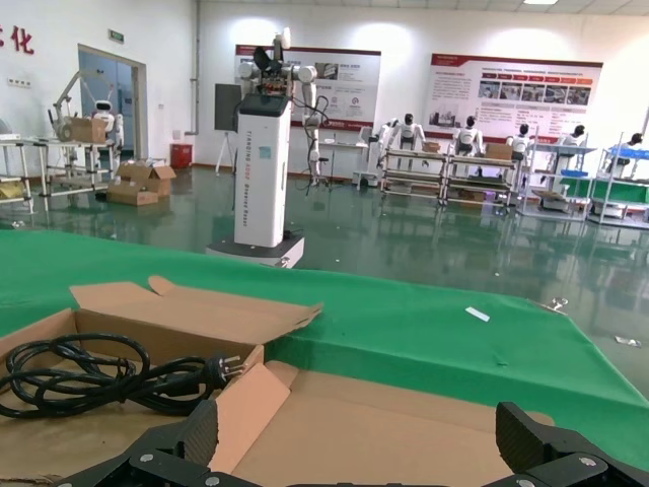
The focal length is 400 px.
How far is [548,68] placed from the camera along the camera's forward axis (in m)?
5.76

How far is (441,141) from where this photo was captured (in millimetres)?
6226

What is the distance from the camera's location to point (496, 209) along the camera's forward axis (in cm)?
568.1

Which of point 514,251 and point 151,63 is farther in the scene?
point 151,63

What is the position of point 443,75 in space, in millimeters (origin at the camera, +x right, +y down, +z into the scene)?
(1794, -2613, 6062)

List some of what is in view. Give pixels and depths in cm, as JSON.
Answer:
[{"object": "lid", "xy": [406, 427], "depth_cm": 39.4}]

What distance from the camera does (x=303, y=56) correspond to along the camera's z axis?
627.6 centimetres

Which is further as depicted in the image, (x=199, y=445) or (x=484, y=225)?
(x=484, y=225)

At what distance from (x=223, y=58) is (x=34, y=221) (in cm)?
419.6

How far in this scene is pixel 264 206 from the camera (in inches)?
101.36

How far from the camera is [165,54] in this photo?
20.592 ft

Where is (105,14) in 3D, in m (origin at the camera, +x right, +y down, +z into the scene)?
(-2.972, -3.114, 5.288)

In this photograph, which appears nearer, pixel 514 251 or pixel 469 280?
pixel 469 280

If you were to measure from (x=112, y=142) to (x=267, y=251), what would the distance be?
347.4cm

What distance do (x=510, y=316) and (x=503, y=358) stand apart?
15.9cm

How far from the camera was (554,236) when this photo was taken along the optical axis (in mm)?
4551

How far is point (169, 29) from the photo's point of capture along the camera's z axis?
20.503 feet

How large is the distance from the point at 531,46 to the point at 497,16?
66.4cm
